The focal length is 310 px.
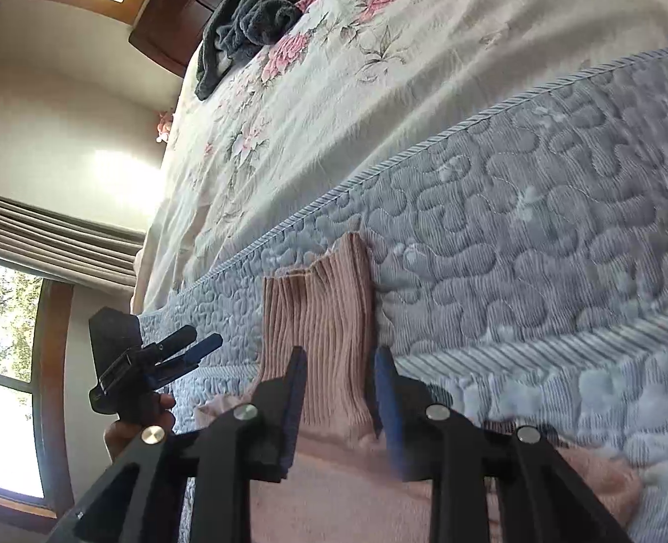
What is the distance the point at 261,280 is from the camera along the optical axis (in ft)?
1.231

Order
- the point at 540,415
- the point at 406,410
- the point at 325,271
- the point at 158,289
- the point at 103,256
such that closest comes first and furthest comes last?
the point at 406,410 → the point at 540,415 → the point at 325,271 → the point at 158,289 → the point at 103,256

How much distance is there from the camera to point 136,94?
148.0 centimetres

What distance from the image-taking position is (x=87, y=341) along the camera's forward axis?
1.159 meters

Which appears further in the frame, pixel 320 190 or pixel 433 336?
pixel 320 190

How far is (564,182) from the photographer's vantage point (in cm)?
12.3

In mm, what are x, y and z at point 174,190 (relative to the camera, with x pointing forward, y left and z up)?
(783, 462, 239)

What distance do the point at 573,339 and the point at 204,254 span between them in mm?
509

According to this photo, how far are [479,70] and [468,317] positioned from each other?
0.179m

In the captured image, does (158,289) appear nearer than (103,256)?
Yes

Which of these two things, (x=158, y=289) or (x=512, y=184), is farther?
(x=158, y=289)

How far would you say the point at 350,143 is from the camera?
272 mm

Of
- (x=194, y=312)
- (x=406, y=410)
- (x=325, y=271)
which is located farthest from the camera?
(x=194, y=312)

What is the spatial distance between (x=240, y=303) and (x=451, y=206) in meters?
0.315

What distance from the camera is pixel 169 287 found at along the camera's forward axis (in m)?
0.618

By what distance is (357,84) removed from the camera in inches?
12.21

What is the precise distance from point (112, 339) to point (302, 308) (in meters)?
0.227

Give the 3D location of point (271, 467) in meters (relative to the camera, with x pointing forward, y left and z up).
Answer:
(0.065, 0.016, -0.049)

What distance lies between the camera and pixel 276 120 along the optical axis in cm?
45.0

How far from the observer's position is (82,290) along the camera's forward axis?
46.58 inches

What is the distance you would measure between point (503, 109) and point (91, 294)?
1750 millimetres

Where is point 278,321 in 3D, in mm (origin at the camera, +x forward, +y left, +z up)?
(313, 58, -52)

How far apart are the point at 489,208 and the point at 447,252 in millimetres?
38
